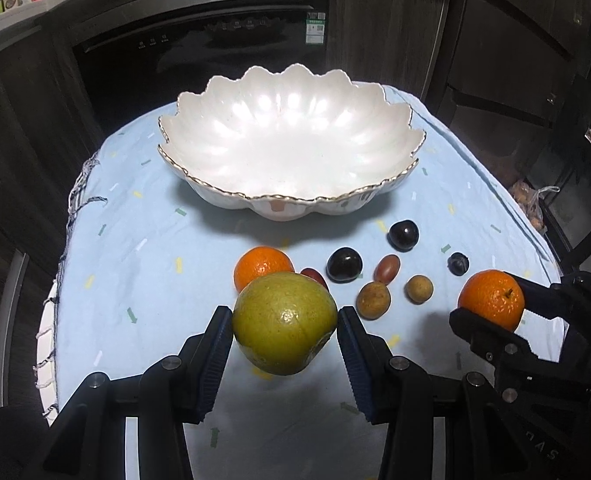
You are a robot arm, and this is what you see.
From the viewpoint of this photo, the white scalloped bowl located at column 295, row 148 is 30.9 centimetres away.
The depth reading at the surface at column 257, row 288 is 11.0 centimetres.
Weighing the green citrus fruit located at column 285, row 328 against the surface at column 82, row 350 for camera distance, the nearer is the green citrus fruit located at column 285, row 328.
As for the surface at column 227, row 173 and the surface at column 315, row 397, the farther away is the surface at column 227, row 173.
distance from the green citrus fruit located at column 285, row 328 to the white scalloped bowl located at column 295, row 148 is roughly 25.5 centimetres
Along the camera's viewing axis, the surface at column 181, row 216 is 24.8 centimetres out.
